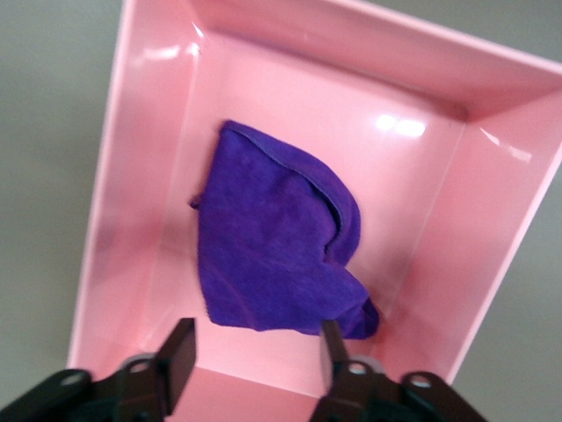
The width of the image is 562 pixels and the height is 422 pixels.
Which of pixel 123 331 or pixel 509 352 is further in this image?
pixel 509 352

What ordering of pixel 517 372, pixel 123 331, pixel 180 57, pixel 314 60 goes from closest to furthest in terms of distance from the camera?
pixel 180 57, pixel 314 60, pixel 123 331, pixel 517 372

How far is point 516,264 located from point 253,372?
0.265m

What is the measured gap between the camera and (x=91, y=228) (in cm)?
19.5

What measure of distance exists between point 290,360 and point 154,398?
256 millimetres

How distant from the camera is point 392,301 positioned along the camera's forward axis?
1.034 feet

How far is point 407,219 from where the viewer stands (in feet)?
0.967

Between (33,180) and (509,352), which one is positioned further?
(509,352)

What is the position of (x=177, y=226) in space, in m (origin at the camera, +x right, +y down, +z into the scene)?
(-0.093, 0.012, 0.298)

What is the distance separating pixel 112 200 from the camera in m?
0.204

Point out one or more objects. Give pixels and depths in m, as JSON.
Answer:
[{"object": "cloth", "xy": [277, 251], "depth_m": 0.245}]

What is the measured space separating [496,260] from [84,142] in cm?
31.9

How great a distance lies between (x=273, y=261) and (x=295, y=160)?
81 millimetres

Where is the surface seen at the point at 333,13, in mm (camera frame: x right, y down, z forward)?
(26, -103, 175)

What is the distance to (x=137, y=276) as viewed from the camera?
277 millimetres

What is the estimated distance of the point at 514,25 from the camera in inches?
10.10

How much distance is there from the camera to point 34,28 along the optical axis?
10.31 inches

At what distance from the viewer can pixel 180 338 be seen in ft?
0.447
